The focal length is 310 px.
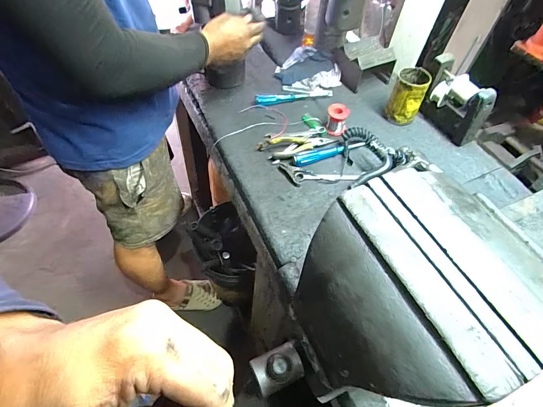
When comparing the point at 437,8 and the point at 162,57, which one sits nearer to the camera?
the point at 162,57

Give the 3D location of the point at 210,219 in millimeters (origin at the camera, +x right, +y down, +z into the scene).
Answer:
(-215, 59, 1115)

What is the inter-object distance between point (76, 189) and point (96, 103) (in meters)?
1.33

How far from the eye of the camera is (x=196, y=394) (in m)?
0.15

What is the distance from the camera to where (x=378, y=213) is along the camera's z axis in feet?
0.96

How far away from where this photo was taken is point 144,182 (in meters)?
0.75

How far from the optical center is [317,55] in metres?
0.91

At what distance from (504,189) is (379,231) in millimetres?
592

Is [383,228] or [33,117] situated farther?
[33,117]

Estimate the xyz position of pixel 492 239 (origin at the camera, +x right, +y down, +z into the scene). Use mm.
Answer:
(211, 34, 294)

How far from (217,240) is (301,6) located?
30.89 inches

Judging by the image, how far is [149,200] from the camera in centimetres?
81.2

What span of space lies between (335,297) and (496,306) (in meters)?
0.12

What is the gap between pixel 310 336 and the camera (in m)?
0.32

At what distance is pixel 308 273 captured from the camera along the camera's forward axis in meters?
0.31

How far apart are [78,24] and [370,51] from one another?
0.69 m

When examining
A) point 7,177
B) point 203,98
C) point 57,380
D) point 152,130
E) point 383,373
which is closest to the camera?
point 57,380

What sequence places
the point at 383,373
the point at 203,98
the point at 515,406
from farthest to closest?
the point at 203,98, the point at 515,406, the point at 383,373

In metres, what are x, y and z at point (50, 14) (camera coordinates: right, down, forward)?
(-0.282, -0.240, 0.409)

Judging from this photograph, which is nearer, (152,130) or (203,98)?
(152,130)

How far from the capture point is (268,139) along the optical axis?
2.436 feet

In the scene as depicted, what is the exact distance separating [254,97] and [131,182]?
1.237ft

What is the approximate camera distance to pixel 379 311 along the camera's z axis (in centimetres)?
25.5
